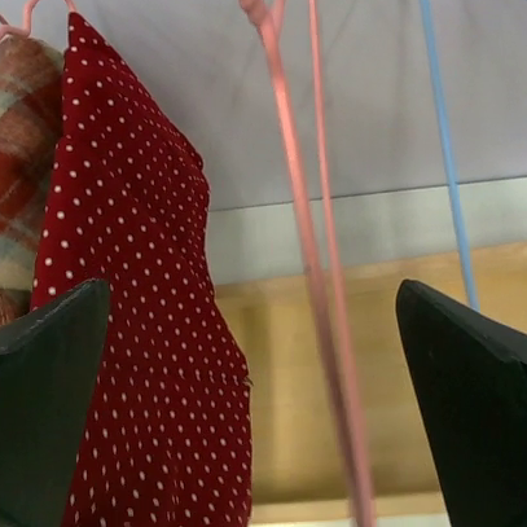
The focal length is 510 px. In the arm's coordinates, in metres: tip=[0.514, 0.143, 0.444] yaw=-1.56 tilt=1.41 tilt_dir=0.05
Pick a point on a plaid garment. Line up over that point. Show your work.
Plaid garment: pixel (9, 179)
Where the gripper would land: (351, 454)
Gap right in the picture ~ -0.156 m
Gap up in the picture ~ 0.110 m
Picture right, in the arm's axes = (cos(yaw), sin(yaw)) = (cos(-1.56), sin(-1.56)) = (0.011, -1.000)
Picture up, in the arm's axes = (-sin(yaw), cos(yaw)) = (1.000, 0.011)
Move = gap right * picture right + gap up * picture up = -0.156 * (0.011, -1.000) + 0.110 * (1.000, 0.011) = (0.108, 0.157) m
Goal = tip + move = (0.514, 0.143) + (0.108, 0.157) = (0.622, 0.300) m
Length of the move = sqrt(0.108**2 + 0.157**2) = 0.191 m
Lined up already (within 0.02 m)? 0.191 >= 0.02, so no
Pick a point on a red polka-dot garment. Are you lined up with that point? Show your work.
Red polka-dot garment: pixel (165, 461)
Where the gripper would land: (351, 454)
Gap right in the picture ~ -0.092 m
Gap up in the picture ~ -0.028 m
Picture right, in the arm's axes = (cos(yaw), sin(yaw)) = (cos(-1.56), sin(-1.56)) = (0.011, -1.000)
Picture up, in the arm's axes = (-sin(yaw), cos(yaw)) = (1.000, 0.011)
Move = gap right * picture right + gap up * picture up = -0.092 * (0.011, -1.000) + (-0.028) * (1.000, 0.011) = (-0.029, 0.092) m
Goal = tip + move = (0.514, 0.143) + (-0.029, 0.092) = (0.485, 0.235) m
Length of the move = sqrt((-0.029)**2 + 0.092**2) = 0.096 m
Lined up (within 0.02 m)? 0.096 >= 0.02, so no
